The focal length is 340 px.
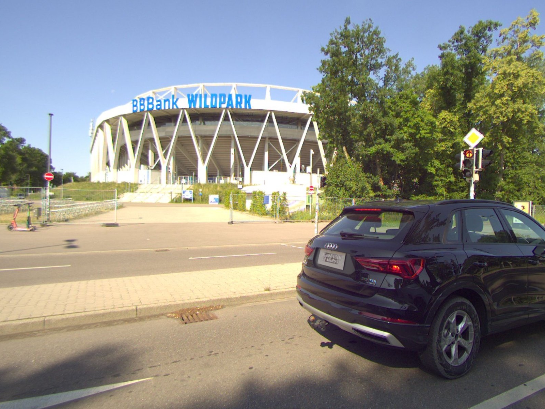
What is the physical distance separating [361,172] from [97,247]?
2553 centimetres

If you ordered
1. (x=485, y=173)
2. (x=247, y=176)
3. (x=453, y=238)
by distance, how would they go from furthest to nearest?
(x=247, y=176) > (x=485, y=173) > (x=453, y=238)

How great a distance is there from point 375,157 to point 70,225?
2552cm

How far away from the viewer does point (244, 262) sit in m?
8.92

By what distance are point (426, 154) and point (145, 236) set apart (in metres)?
29.6

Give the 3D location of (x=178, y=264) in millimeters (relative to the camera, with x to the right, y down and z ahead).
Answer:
(-2374, 1462, 8701)

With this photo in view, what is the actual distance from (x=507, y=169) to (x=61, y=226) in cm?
4916

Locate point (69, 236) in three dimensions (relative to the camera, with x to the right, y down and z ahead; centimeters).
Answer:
(-855, 128, 1478)

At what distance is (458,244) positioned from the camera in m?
3.16

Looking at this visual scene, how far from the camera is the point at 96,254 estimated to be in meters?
10.6

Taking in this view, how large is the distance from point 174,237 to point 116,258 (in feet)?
17.2

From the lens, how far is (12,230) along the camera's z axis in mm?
15573

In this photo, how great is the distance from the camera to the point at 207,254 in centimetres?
1052

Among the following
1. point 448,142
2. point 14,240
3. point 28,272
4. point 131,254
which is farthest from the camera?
point 448,142

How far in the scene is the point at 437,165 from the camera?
3672 centimetres

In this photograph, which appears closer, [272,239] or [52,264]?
[52,264]

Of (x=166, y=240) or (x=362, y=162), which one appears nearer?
(x=166, y=240)

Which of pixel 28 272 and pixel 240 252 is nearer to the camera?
pixel 28 272

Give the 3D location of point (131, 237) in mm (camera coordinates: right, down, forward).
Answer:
(-6013, 1346, 14787)

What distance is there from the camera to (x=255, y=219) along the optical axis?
25.3 meters

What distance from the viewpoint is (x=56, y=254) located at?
10.7 meters

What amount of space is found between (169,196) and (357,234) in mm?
63092

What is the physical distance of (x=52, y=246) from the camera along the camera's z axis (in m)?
12.0
